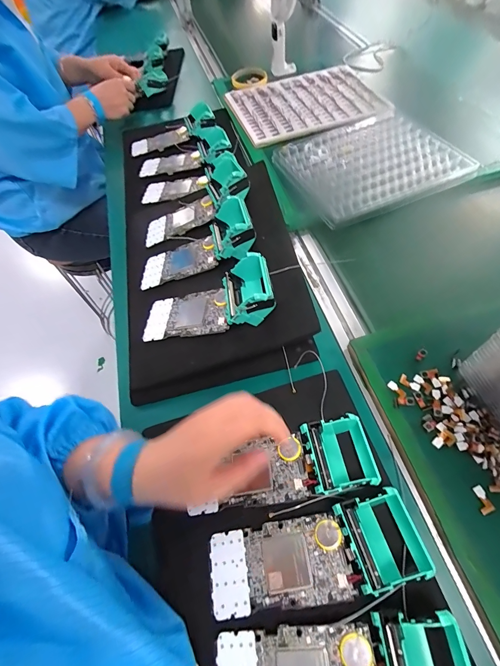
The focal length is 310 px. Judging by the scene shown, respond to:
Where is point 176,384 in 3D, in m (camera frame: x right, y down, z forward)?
(-0.093, 0.066, 0.395)

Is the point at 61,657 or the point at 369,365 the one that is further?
the point at 369,365

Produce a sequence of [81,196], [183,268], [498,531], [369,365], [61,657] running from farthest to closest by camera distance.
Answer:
1. [81,196]
2. [183,268]
3. [369,365]
4. [498,531]
5. [61,657]

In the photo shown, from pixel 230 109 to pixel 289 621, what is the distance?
39.11 inches

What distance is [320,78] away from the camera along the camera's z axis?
0.803m

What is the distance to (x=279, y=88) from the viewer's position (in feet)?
2.660

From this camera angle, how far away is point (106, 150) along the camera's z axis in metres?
0.932

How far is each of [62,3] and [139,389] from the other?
262.7 cm

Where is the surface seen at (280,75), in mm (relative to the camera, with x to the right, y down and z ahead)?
(85, -702, 880)

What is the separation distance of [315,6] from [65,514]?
5.875 ft

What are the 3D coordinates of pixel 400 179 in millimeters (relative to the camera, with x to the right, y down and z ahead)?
(264, -267, 552)

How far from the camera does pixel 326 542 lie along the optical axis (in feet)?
0.934

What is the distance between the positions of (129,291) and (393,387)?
15.75 inches

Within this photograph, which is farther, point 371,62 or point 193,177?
point 371,62

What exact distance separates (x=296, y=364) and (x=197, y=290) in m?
0.168

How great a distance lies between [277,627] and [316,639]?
3.3 cm

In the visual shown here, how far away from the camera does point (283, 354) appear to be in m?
0.388

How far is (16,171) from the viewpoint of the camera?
0.711 meters

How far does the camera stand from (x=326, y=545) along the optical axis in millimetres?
284

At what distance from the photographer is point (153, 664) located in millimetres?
207

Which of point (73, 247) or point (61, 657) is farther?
point (73, 247)

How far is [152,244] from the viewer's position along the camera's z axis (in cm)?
52.9

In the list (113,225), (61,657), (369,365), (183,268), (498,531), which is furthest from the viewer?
(113,225)
